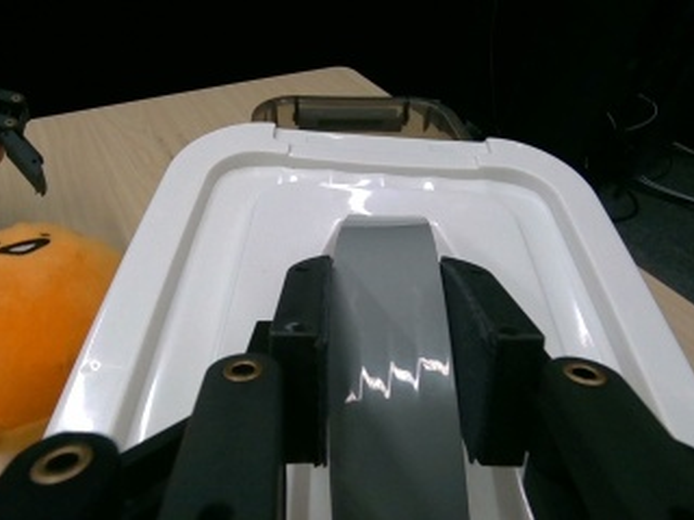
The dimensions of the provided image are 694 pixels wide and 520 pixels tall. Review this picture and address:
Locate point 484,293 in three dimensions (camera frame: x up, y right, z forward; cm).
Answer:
(-0.6, 2.5, 8.5)

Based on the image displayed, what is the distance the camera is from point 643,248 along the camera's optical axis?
1.597 meters

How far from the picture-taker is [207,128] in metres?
0.599

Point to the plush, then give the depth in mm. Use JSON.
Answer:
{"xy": [11, 326], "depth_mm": 241}

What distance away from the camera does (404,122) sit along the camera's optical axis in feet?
1.342

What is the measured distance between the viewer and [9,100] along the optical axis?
0.321 metres

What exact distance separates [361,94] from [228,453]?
0.711 metres

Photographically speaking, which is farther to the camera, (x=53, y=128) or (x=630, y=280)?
(x=53, y=128)

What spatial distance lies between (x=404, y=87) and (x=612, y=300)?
5.611 ft

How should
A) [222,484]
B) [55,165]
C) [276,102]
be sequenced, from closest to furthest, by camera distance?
[222,484] < [276,102] < [55,165]

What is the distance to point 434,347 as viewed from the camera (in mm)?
85

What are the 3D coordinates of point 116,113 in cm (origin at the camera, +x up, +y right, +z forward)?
(19.3, -30.3, 61.0)

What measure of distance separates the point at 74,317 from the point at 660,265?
1.732 m

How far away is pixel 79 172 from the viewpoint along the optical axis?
1.678ft

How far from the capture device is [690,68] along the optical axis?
1563 mm

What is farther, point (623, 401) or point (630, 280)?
point (630, 280)

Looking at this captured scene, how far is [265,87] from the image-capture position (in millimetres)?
701
